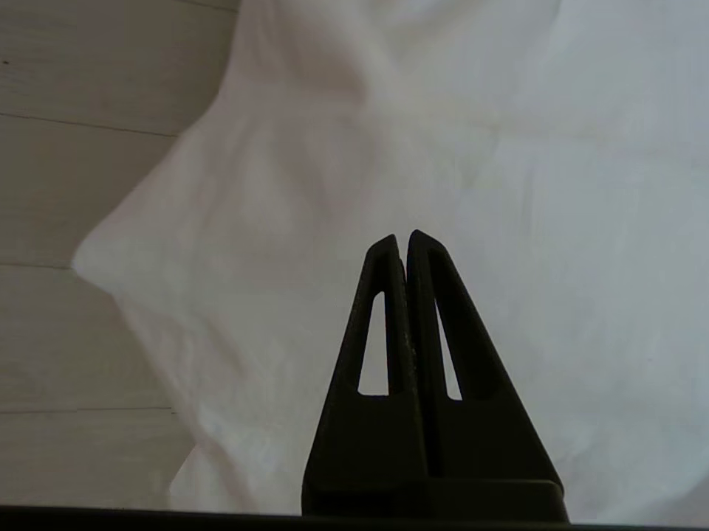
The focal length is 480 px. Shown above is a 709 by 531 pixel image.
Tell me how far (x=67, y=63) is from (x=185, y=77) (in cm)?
15.2

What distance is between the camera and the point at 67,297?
65.5cm

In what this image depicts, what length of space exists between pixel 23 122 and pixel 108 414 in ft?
1.364

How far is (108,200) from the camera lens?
2.215ft

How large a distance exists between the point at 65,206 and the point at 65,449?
341mm

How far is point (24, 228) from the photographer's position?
2.096ft

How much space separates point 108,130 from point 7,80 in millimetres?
130

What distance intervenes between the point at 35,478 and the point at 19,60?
571mm

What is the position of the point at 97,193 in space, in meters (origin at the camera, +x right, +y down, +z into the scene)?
(-0.356, -0.100, 0.670)

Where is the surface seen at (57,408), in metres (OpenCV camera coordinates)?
(-0.409, 0.199, 0.661)

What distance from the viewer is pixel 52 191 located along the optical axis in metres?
0.650

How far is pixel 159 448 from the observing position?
0.713 m

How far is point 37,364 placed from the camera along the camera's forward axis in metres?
0.647

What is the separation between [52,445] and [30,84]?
49.5 centimetres

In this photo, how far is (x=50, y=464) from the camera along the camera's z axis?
671mm

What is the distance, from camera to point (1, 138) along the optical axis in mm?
631

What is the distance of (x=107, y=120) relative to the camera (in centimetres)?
67.8

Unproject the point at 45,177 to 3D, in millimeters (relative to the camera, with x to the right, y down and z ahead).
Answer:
(-414, -119, 648)
